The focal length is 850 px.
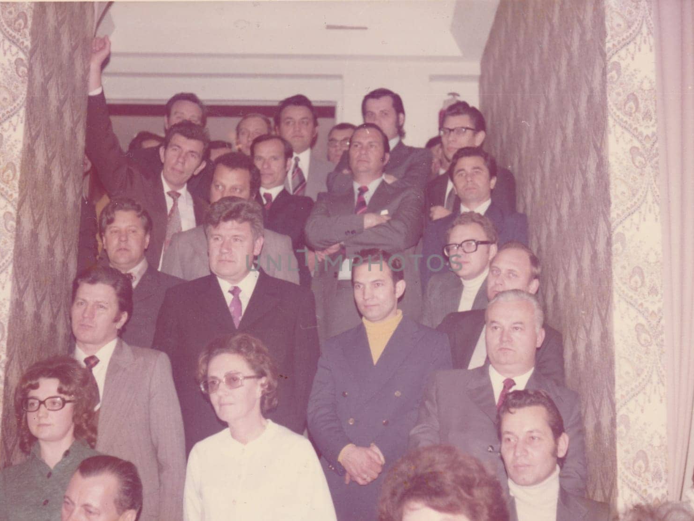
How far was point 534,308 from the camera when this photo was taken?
3.32 meters

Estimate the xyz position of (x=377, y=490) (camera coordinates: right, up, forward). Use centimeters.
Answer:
(12, -89, 329)

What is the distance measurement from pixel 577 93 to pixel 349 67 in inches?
151

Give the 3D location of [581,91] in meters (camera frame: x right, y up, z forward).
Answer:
(1.04, 0.75, 3.74)

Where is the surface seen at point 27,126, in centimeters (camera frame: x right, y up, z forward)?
(-133, 56, 353)

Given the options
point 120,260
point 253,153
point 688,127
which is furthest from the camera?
point 253,153

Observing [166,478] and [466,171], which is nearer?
[166,478]

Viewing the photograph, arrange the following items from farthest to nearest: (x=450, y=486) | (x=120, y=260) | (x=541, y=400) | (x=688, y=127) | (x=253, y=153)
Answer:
(x=253, y=153) → (x=120, y=260) → (x=688, y=127) → (x=541, y=400) → (x=450, y=486)

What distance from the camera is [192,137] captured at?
4646 millimetres

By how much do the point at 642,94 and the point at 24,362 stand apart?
2737mm

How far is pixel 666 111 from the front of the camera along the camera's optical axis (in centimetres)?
334

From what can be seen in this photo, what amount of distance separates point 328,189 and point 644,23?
6.83 ft

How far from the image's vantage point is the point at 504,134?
597 centimetres

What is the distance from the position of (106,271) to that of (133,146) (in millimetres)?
2331

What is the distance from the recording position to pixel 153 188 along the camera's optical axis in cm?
460

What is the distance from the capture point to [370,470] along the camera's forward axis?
3242 mm

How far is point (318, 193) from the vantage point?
4.75 metres

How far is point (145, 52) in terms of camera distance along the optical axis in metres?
7.28

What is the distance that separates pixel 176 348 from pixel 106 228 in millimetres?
776

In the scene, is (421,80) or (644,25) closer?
(644,25)

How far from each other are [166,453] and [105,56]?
226 cm

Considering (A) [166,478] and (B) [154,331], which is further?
(B) [154,331]

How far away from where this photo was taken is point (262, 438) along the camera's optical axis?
2969 mm
